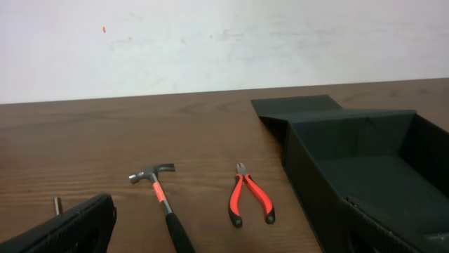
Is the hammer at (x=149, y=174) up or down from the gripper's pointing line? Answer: Down.
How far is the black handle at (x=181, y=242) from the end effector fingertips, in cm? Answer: ~18.6 cm.
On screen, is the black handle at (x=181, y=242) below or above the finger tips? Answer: Below.
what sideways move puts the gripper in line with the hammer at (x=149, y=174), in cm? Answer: 11.6 cm left.
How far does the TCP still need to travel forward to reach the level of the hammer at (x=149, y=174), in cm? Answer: ~20.4 cm.
